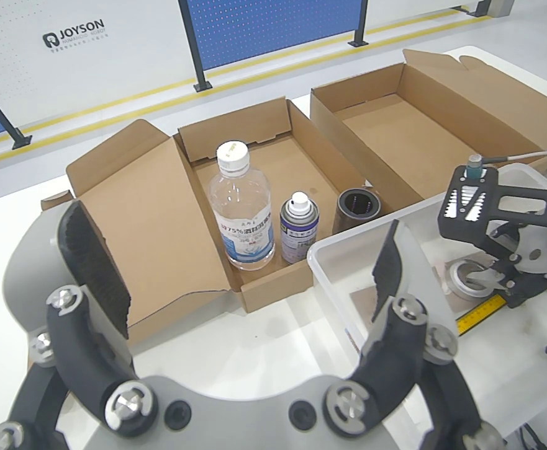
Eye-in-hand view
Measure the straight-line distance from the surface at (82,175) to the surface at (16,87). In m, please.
About 2.14 m
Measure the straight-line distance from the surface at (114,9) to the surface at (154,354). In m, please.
About 2.27 m
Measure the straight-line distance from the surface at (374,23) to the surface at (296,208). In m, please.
About 2.96 m
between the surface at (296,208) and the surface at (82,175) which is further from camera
The surface at (82,175)
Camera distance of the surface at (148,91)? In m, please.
About 2.20 m
